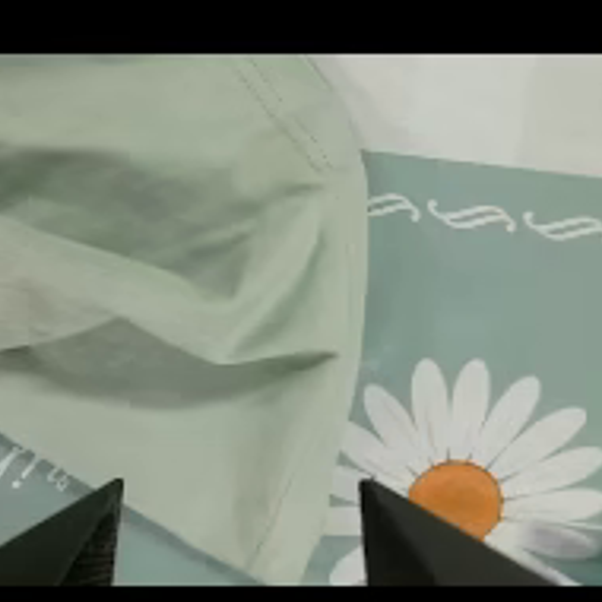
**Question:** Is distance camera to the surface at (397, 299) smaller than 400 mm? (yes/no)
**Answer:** Yes

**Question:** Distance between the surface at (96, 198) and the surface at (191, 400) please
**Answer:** I get 86 mm.

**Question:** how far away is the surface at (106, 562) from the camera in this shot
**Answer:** It's roughly 169 mm from the lens.

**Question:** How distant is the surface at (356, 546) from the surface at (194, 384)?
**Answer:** Looks like 96 mm.

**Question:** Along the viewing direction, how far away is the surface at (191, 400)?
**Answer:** Roughly 285 mm.

